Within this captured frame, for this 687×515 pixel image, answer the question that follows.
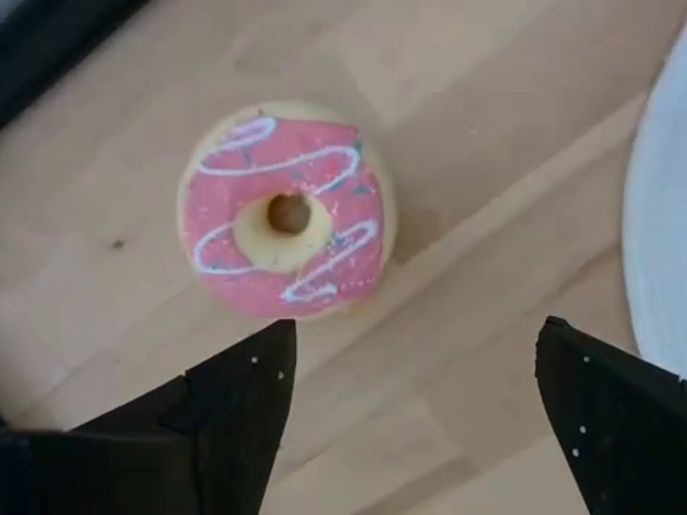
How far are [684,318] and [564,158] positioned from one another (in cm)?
7.9

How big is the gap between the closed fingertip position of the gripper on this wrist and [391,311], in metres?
0.08

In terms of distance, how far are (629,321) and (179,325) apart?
185 mm

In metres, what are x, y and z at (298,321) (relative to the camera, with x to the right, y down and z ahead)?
(-0.018, 0.027, 0.195)

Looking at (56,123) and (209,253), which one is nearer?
(209,253)

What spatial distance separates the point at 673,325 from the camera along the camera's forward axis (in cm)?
17.1

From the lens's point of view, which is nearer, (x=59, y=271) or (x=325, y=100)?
(x=325, y=100)

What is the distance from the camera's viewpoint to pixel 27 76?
0.615 ft

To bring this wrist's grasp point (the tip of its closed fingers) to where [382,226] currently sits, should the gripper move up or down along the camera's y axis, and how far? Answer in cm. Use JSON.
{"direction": "up", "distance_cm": 3.1}

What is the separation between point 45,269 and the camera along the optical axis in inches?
8.20

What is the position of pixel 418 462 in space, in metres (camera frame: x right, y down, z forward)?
(0.032, 0.088, 0.195)

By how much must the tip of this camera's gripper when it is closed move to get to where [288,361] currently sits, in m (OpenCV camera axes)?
(-0.029, 0.001, -0.012)

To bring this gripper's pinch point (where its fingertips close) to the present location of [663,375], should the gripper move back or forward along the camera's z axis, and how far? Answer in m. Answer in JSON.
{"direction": "back", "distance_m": 0.033}

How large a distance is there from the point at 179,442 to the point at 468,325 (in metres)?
0.15

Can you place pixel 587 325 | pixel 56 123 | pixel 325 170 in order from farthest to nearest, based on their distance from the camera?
pixel 56 123 → pixel 587 325 → pixel 325 170

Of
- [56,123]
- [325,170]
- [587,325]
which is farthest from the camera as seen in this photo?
[56,123]

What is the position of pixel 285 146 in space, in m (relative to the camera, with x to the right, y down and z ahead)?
(-0.019, -0.037, 0.156)

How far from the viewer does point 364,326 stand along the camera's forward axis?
0.627 feet

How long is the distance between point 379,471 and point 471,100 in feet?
0.52

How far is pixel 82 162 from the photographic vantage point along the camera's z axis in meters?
0.20

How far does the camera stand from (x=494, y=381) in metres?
0.19

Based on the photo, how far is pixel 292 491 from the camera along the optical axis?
0.20 m

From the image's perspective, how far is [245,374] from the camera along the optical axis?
0.246 feet

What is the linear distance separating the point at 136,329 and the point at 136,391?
0.03 metres

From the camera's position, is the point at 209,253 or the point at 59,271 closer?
the point at 209,253

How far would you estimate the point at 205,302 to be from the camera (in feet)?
0.66

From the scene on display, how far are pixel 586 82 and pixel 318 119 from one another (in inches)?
3.99
